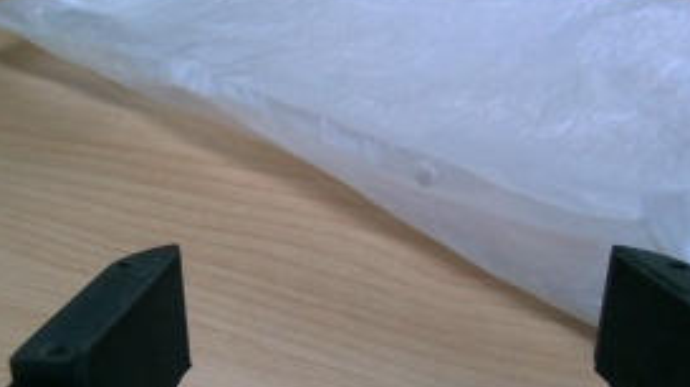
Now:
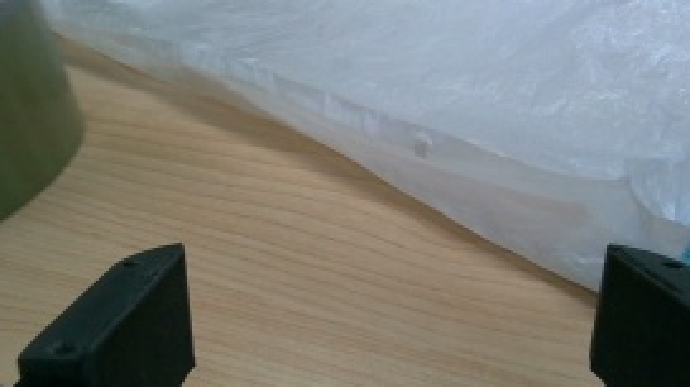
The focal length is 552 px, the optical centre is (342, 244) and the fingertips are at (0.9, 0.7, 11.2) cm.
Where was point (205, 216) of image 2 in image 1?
[198, 249]
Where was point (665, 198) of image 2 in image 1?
[685, 236]
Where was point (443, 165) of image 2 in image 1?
[447, 195]
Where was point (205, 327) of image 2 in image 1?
[201, 375]
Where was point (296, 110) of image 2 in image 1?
[291, 133]
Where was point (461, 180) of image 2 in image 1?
[467, 212]
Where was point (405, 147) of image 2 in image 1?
[407, 176]
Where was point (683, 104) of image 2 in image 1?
out of view
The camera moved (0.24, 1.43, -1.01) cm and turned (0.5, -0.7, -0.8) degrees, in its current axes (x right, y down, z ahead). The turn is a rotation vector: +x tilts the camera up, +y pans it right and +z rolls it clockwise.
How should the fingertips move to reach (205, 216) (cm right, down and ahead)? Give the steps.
In image 1: (198, 249)
Lens distortion: small
Corrected for the turn = (198, 249) rotated by (-0.5, 0.7, 0.8) degrees = (205, 252)
Shift in y = 252 - 216 = 36 px
Pixels from centre = 252 - 244 = 8 px
Depth = (focal length · move down - pixels from centre · move ahead) / shift = (552 · 1.43 - 8 · (-1.01)) / 36 = (789.36 - (-8.08)) / 36 = 797.44 / 36 = 22.2 cm
Right of the camera = (x - centre x) · depth / focal length = (205 - 342) · 22.2 / 552 = -5.5 cm
Down from the camera = (y - centre y) · depth / focal length = (216 - 244) · 22.2 / 552 = -1.1 cm
From the fingertips = (right, down, depth) - fingertips = (-5.5, -1.1, 22.2) - (0.9, 0.7, 11.2) = (-6.4, -1.8, 11.0) cm
Between the fingers? no
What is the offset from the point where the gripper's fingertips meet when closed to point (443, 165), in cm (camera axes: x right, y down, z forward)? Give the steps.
In image 1: (447, 195)
Lens distortion: small
Corrected for the turn = (447, 195) rotated by (-0.5, 0.7, 0.8) degrees = (455, 201)
Shift in y = 201 - 165 = 36 px
Pixels from centre = 201 - 244 = -43 px
Depth = (focal length · move down - pixels from centre · move ahead) / shift = (552 · 1.43 - (-43) · (-1.01)) / 36 = (789.36 - 43.43) / 36 = 745.93 / 36 = 20.7 cm
Right of the camera = (x - centre x) · depth / focal length = (443 - 342) · 20.7 / 552 = 3.8 cm
Down from the camera = (y - centre y) · depth / focal length = (165 - 244) · 20.7 / 552 = -3.0 cm
From the fingertips = (right, down, depth) - fingertips = (3.8, -3.0, 20.7) - (0.9, 0.7, 11.2) = (2.9, -3.7, 9.5) cm
Between the fingers? no
